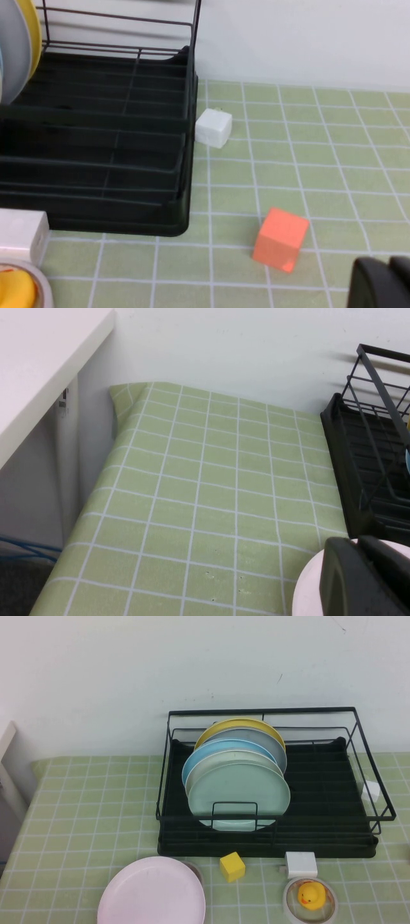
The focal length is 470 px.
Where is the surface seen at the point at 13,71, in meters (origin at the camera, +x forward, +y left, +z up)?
(0.477, 0.192, 0.083)

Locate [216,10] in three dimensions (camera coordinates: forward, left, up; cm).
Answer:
(61.5, -1.4, 18.4)

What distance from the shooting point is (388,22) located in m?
0.622

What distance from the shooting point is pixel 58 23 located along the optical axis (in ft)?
2.048

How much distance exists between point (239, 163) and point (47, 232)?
21.4 cm

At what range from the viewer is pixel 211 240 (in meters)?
0.436

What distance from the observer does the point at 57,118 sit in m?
0.345

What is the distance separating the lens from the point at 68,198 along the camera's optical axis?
41.6cm

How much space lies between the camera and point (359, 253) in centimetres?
44.3

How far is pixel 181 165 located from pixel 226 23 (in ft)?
0.862

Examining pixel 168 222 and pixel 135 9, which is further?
pixel 135 9

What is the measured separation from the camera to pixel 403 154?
1.844 feet

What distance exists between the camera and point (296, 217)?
1.386 feet

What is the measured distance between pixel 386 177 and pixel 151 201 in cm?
26.4

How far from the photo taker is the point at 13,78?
0.482 meters

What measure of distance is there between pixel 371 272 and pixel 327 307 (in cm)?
31.5

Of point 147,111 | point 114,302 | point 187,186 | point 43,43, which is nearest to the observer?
point 114,302

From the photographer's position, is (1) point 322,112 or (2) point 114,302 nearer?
(2) point 114,302

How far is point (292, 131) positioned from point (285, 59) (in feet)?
0.436

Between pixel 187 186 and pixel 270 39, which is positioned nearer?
pixel 187 186

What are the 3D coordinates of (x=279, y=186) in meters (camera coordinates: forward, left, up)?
(0.500, -0.079, -0.034)

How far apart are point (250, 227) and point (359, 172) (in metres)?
0.157

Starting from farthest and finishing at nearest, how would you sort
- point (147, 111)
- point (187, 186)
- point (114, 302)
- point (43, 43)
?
point (43, 43)
point (147, 111)
point (187, 186)
point (114, 302)
